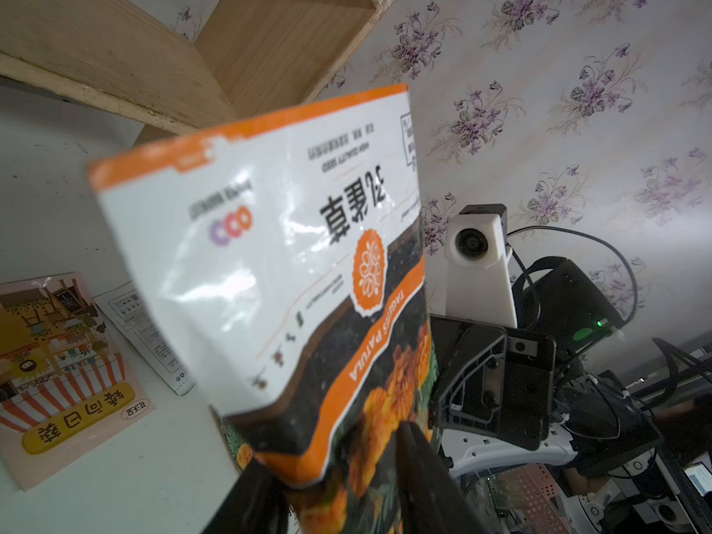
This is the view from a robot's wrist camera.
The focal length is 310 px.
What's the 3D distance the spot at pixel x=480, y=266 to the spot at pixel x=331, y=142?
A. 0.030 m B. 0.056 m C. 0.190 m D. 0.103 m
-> C. 0.190 m
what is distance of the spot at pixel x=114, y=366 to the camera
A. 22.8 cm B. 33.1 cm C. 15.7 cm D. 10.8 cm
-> B. 33.1 cm
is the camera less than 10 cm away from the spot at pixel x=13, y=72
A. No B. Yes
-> A. No
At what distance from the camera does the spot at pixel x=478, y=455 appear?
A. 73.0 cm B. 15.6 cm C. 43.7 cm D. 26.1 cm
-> C. 43.7 cm
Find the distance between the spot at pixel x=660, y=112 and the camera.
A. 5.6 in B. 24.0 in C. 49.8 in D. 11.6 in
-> B. 24.0 in
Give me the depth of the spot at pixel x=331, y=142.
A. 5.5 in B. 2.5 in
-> B. 2.5 in
